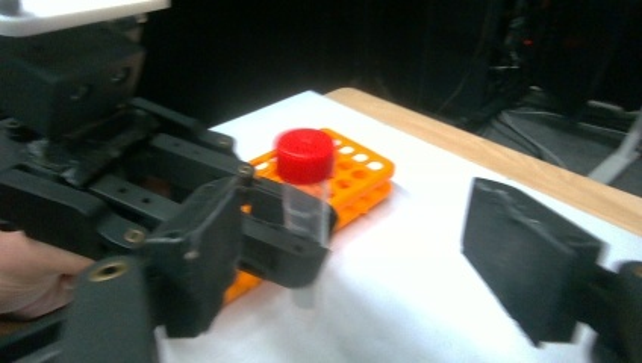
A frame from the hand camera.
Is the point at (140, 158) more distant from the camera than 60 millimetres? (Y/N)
Y
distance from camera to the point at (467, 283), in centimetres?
28.7 centimetres
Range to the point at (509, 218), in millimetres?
74 millimetres
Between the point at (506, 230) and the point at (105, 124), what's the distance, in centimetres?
15.5 centimetres
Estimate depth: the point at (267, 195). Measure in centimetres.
14.5 centimetres
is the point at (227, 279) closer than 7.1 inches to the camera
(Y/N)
Y
